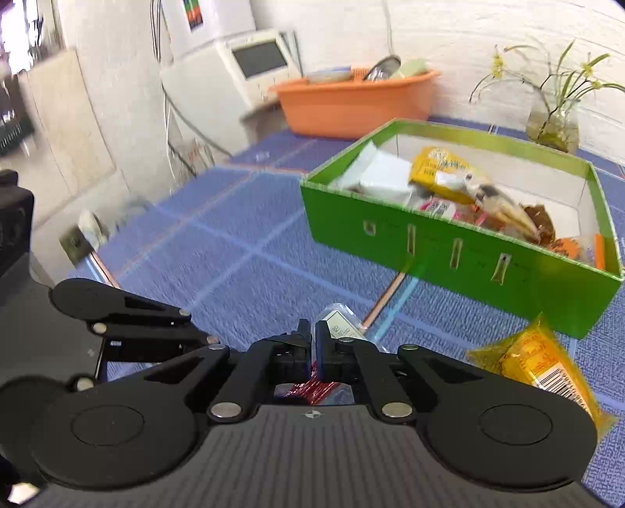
What's the spatial distance between the white appliance @ (250,67) and the yellow snack bag @ (543,375)?

0.804m.

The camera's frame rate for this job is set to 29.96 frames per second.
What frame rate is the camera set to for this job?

29.96 frames per second

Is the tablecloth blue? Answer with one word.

Yes

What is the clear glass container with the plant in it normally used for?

It is normally used to hold plants or flowers in water.

From where the camera stands, is the orange tub @ (352,106) or point (387,473) closer?

Point (387,473).

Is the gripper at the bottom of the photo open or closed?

The gripper is closed, or very nearly so, with its two fingertips close together.

distance camera the white appliance @ (250,67)

0.626m.

